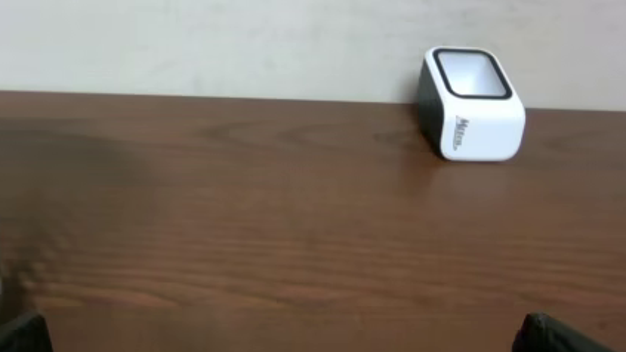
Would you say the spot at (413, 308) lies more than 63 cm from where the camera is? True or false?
false
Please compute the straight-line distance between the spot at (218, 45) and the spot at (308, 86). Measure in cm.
12.5 cm
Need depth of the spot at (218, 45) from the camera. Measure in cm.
57.9 cm
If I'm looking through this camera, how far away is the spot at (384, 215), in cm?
42.6 cm
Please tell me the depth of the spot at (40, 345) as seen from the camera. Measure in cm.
9.1 cm
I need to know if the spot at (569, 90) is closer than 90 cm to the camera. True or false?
true
